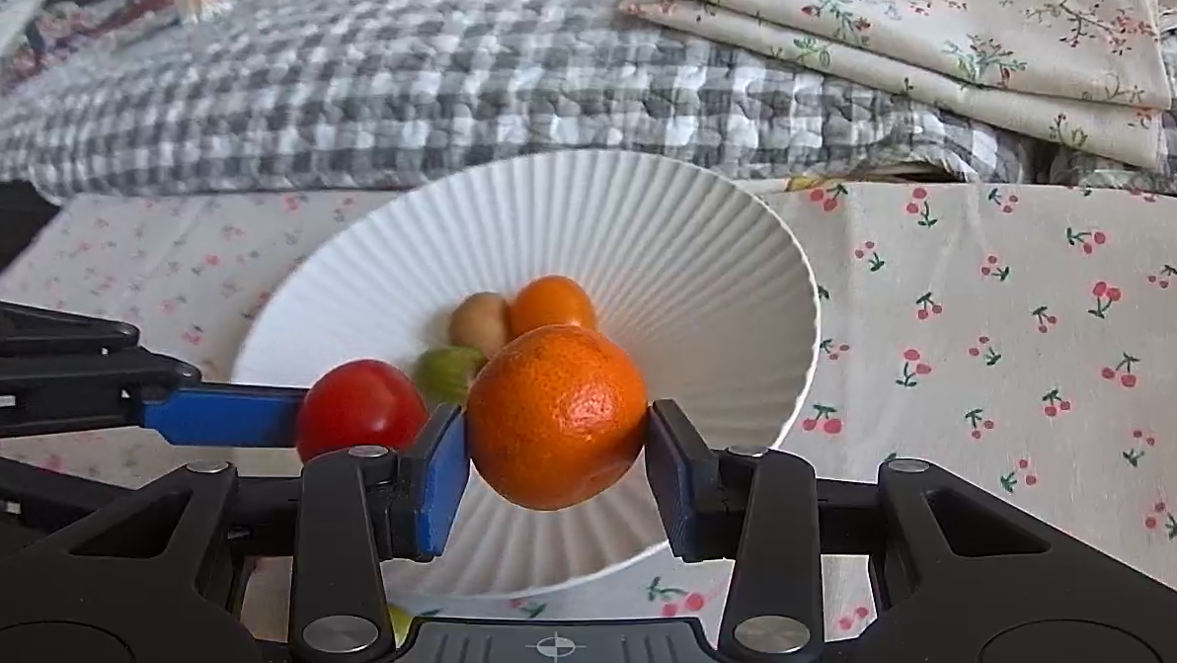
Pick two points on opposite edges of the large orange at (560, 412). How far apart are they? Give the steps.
Real size ≈ 3.3 cm
Endpoints: (477, 467), (633, 366)
Apparent size = √((633 − 477)² + (467 − 366)²) = 186 px
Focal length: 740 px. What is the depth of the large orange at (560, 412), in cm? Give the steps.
Depth = focal length × real size / apparent size = 740 × 3.3 / 186 = 13.1 cm
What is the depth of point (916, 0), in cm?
37.1
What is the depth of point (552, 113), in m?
0.385
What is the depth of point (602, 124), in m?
0.373
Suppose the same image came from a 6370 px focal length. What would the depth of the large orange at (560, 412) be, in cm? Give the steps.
Depth = focal length × real size / apparent size = 6370 × 3.3 / 186 = 113.0 cm
